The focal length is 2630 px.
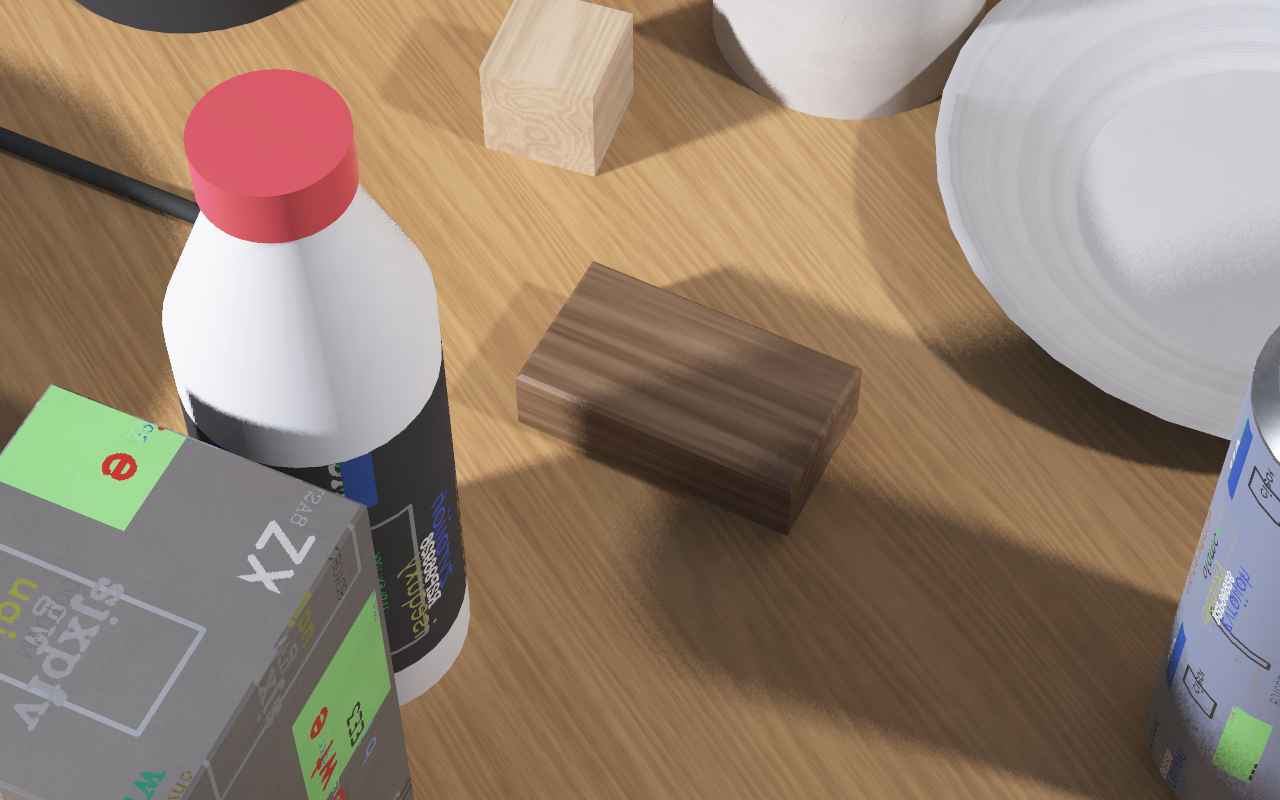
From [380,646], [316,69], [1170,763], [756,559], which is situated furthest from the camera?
[316,69]

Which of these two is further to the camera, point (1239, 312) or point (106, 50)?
point (106, 50)

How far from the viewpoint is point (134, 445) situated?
0.481 m

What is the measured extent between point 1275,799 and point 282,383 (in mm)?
225

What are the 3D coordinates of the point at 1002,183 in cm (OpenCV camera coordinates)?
(9.1, -5.4, 65.9)

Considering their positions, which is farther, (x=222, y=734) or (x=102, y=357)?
(x=102, y=357)

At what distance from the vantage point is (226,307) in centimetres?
48.4

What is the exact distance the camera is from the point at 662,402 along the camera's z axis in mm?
614

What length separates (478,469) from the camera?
0.627m

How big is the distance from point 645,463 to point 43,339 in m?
0.155

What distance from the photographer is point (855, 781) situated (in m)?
0.579

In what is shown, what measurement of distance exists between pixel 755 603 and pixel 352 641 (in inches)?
5.44

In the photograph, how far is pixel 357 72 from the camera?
0.701 m

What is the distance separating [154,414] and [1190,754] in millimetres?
257

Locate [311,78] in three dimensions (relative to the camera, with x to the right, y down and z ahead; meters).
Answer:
(-0.059, -0.058, 0.475)

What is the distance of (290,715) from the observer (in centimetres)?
47.5

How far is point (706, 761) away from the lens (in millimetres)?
582
